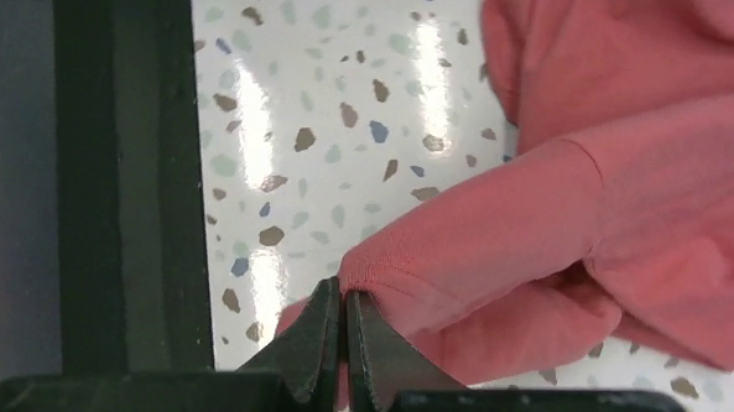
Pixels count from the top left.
### Would the cloth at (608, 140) remain out ahead of the end effector after it moves 5 centimeters forward? (Y/N)
Y

### What lateral offset do the fingertips have to make up to be aligned with the cloth, in centimetres? Roughly is fine.
right by 12 centimeters

